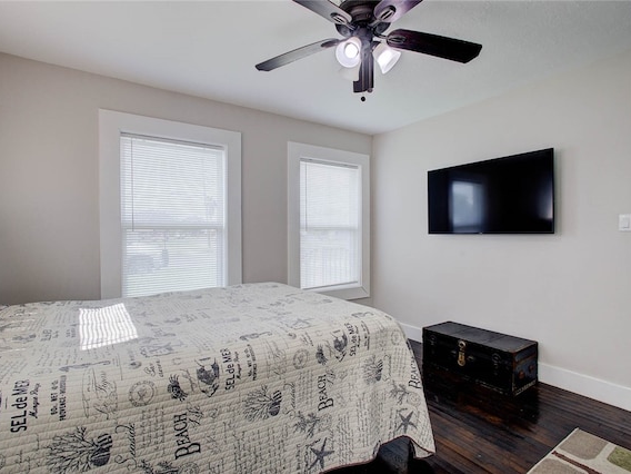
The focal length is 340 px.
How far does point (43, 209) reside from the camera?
234 cm

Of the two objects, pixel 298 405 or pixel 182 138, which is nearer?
pixel 298 405

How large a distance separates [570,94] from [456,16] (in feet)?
4.28

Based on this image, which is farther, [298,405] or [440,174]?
[440,174]

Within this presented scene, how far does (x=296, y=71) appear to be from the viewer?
2.47 metres

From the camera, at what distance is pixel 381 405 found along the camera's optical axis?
5.29 ft

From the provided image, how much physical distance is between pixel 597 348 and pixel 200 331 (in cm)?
268

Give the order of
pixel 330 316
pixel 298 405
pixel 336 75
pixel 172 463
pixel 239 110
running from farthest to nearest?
pixel 239 110
pixel 336 75
pixel 330 316
pixel 298 405
pixel 172 463

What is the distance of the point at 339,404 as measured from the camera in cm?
148

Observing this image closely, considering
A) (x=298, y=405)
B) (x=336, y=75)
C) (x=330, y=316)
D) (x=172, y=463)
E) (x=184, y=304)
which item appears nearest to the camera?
(x=172, y=463)

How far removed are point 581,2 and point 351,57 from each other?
1.21 m

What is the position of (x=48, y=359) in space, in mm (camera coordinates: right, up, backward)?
(-888, -408, -1116)

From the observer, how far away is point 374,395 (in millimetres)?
1591

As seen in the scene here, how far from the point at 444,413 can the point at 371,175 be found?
8.90ft

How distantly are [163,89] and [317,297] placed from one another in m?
2.12

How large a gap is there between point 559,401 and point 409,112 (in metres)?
2.68

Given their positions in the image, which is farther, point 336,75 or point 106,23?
point 336,75

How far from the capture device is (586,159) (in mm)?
2429

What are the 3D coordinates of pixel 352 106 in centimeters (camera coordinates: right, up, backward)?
(35, 122, -315)

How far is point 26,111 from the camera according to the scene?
2.28 meters

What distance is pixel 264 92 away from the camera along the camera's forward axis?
285 cm

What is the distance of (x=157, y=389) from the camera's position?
1.06 meters

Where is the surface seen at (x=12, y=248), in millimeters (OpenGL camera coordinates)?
(-2028, -78, -2248)
